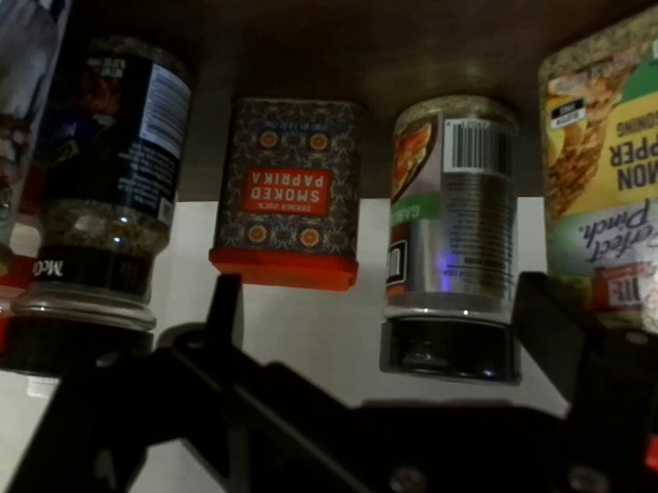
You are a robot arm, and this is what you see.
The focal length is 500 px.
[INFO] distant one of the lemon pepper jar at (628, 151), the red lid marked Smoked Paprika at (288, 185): the red lid marked Smoked Paprika
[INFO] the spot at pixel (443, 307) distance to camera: 204 millimetres
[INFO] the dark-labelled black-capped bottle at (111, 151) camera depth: 181 millimetres
